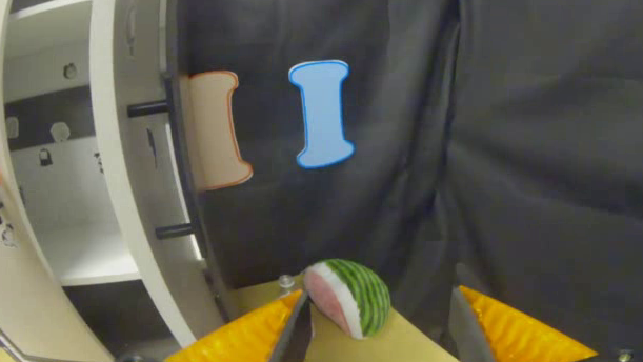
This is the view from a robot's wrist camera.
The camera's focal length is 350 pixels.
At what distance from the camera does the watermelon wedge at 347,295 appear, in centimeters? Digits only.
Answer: 72.4
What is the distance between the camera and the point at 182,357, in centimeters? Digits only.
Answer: 9.2
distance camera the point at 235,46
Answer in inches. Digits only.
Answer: 28.7
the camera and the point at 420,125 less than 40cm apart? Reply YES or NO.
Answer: NO
